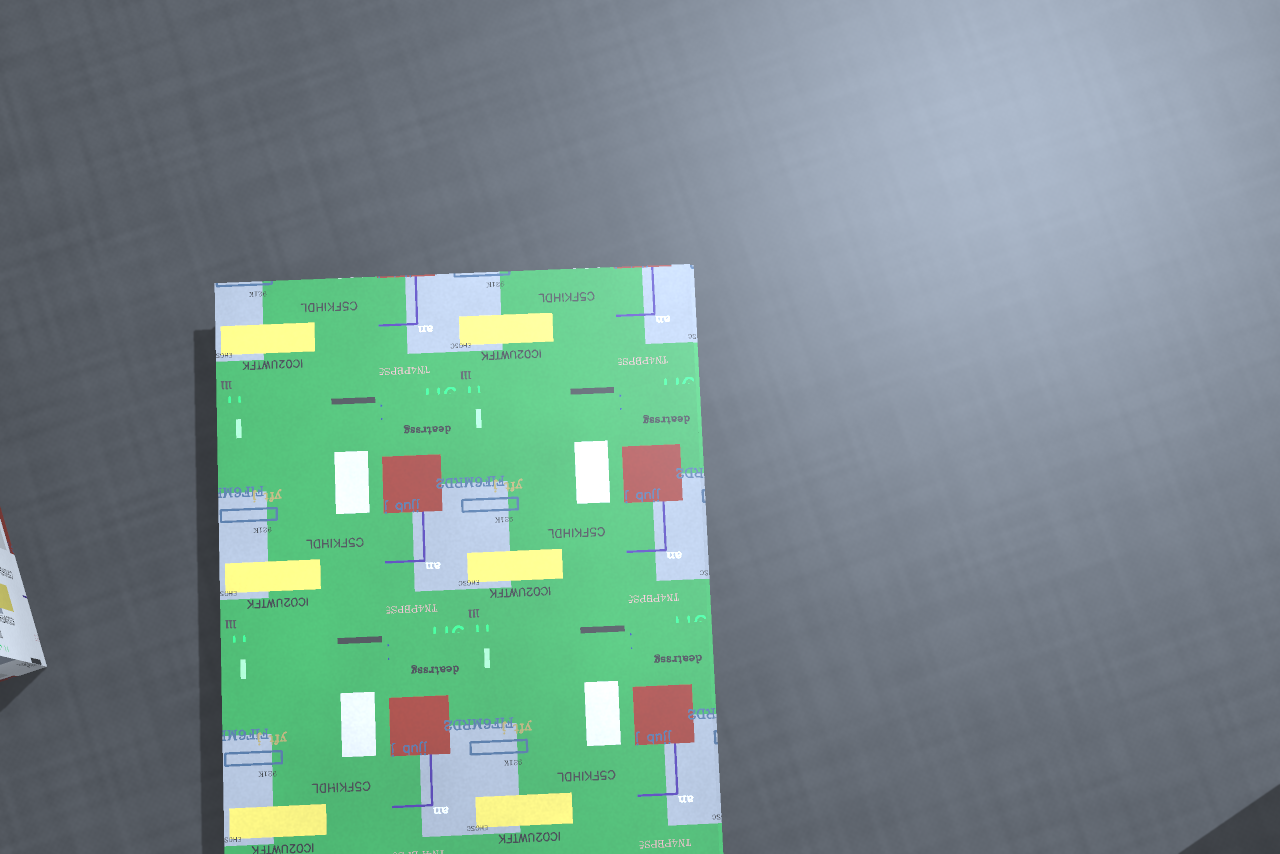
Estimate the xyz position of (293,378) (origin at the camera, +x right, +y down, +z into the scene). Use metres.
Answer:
(-0.086, -0.012, 0.575)

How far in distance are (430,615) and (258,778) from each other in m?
0.057

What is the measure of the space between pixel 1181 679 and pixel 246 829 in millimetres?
237

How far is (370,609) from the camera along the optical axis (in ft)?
1.859

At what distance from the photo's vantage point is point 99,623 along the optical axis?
58.8 cm

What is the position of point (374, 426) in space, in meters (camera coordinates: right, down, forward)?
(-0.066, 0.000, 0.574)

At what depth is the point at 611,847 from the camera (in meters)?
0.559

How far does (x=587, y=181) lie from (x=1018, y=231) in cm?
11.4

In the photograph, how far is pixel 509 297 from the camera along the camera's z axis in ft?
1.901

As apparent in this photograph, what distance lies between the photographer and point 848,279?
60.5 centimetres

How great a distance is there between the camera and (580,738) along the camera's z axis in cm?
56.3

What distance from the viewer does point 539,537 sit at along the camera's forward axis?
57.0 centimetres

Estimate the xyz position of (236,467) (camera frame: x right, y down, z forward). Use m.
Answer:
(-0.100, 0.010, 0.571)

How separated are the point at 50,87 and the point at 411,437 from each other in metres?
0.139

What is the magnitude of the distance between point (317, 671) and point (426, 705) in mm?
28

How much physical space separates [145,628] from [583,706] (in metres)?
0.115

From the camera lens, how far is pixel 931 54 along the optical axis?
2.018 ft

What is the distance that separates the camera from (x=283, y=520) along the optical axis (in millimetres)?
570

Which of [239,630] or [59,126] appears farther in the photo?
[59,126]
